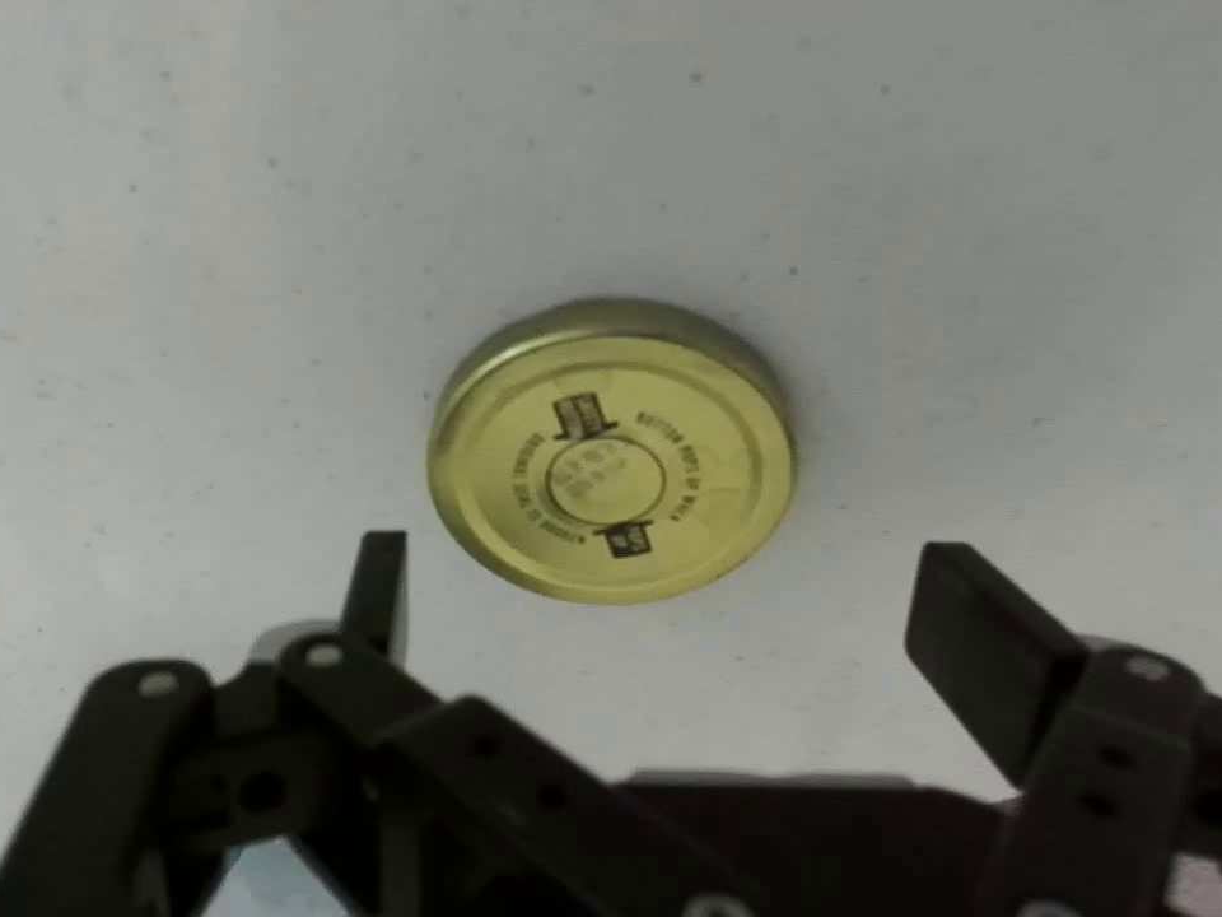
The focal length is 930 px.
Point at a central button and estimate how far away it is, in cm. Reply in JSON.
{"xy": [605, 475], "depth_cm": 17.0}
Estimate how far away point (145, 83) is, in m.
0.138
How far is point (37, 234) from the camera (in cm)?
15.6
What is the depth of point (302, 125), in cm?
14.1
